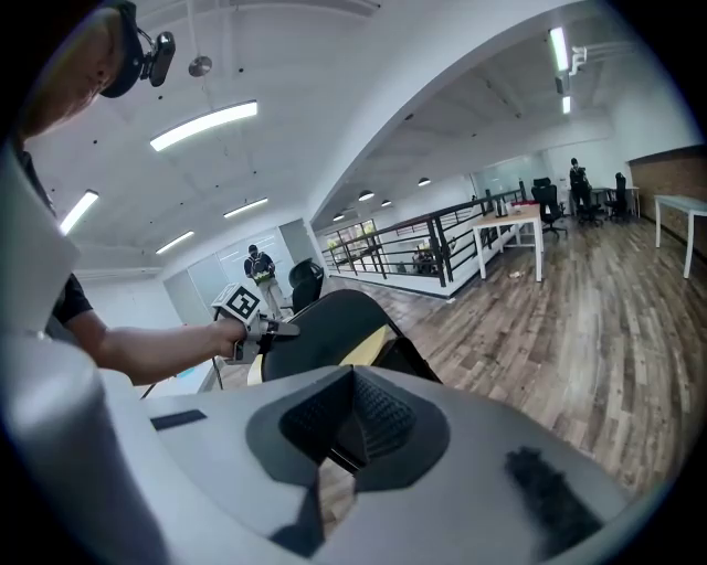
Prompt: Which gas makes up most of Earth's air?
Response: Nitrogen

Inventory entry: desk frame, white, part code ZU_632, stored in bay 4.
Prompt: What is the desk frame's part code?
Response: The part code is ZU_632.

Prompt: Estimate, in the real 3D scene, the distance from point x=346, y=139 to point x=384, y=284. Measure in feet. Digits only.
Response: 8.0

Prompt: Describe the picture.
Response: A wide fisheye view shows a bright, open office with wood-look flooring, desks, chairs and a dark railing, with a person holding a gripper device close by and other people further back.

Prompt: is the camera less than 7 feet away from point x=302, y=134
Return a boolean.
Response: False

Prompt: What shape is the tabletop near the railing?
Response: The tabletop is rectangular.

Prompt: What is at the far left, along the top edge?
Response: A person's head with a cap

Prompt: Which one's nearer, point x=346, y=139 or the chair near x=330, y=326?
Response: chair near x=330, y=326

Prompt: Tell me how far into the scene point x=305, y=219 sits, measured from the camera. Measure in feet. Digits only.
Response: 16.3

